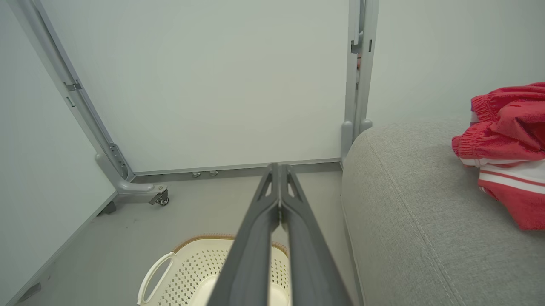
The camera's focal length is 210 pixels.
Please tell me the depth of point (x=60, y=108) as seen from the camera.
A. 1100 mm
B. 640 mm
B
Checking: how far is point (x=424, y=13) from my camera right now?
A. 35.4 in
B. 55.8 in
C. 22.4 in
C
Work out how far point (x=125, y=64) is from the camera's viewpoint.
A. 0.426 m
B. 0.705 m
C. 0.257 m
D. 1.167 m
B
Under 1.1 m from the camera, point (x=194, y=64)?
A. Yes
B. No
A
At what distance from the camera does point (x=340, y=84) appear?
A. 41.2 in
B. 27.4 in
B
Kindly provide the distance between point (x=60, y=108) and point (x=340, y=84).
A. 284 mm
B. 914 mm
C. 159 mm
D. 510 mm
B
